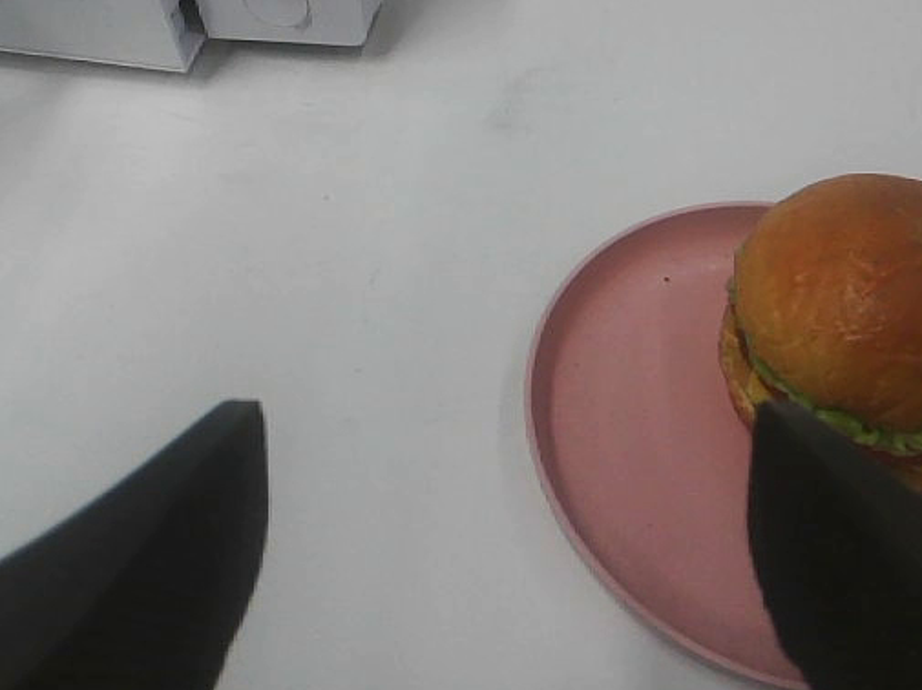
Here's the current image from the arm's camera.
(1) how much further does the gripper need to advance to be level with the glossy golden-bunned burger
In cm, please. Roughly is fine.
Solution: 15 centimetres
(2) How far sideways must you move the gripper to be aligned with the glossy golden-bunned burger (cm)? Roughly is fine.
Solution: right: 11 centimetres
